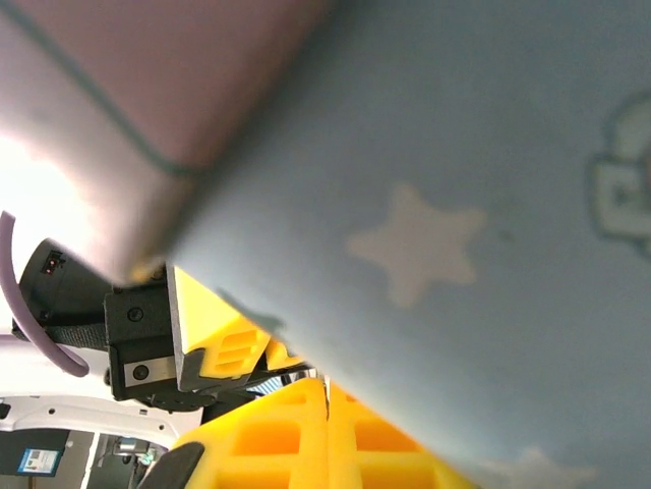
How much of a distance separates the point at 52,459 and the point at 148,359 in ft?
3.112

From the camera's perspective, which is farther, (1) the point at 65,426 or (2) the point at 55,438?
(2) the point at 55,438

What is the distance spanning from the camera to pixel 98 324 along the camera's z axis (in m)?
0.214

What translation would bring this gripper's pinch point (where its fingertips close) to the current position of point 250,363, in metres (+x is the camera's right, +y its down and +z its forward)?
(-0.024, 0.002, 0.033)

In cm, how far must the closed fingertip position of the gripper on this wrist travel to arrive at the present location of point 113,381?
10.3

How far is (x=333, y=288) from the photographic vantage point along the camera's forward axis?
44 mm

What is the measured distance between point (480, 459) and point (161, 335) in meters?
0.136

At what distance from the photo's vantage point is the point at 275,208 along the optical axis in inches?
1.69

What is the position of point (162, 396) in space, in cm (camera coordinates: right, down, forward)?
(-6.4, 6.1, 16.2)

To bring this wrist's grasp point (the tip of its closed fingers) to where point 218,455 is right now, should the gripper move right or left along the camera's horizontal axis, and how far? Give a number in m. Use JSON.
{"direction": "left", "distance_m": 0.017}

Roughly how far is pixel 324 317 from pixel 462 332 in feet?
0.050

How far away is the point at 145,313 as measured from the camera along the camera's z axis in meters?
0.156

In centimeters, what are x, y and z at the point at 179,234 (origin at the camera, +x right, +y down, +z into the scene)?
(-1.6, -0.1, 4.6)

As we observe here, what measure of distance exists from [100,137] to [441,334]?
0.042m

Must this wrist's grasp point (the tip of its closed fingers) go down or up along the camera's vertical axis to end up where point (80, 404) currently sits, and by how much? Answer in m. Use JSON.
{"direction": "down", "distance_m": 0.126}

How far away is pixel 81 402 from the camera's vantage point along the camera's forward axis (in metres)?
0.401

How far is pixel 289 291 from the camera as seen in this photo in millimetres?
46

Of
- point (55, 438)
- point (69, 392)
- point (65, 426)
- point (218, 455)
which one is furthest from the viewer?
point (55, 438)

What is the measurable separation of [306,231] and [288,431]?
0.148 ft

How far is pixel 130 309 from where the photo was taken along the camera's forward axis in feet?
0.506

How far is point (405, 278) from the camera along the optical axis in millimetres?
42

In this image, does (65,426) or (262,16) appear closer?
(262,16)

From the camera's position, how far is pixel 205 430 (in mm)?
68

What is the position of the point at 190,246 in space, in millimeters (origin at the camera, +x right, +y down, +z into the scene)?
(-15, 0, 47)

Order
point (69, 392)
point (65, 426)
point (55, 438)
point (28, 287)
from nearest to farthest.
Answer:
point (28, 287) → point (69, 392) → point (65, 426) → point (55, 438)

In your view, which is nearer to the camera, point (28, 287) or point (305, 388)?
point (305, 388)
